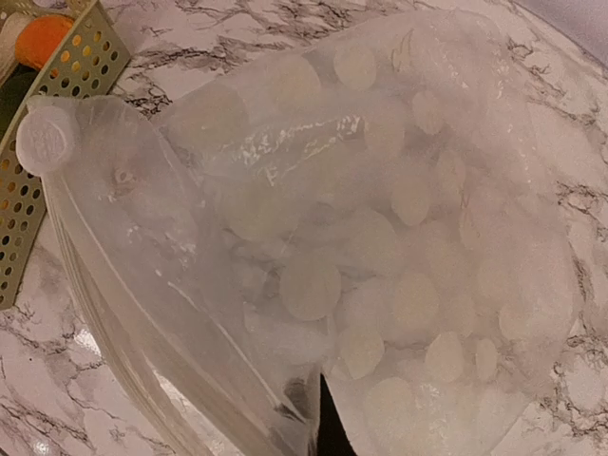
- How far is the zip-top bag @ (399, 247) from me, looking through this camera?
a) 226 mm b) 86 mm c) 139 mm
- a) 226 mm
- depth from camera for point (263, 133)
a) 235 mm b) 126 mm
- a) 235 mm
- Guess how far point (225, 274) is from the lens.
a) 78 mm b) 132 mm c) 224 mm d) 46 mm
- c) 224 mm
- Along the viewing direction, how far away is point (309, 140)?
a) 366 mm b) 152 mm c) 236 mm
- c) 236 mm
